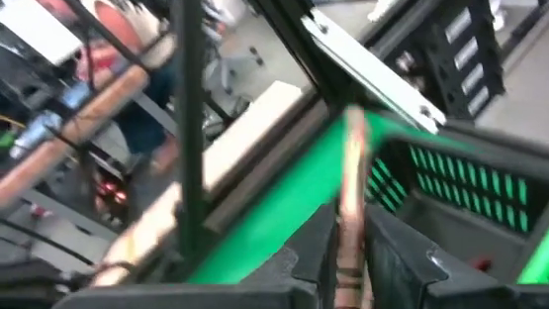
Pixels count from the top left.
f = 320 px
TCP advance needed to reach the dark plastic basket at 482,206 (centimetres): 7.6
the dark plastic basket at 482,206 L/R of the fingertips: right
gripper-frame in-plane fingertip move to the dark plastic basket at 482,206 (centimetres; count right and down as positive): (8.8, 3.4)
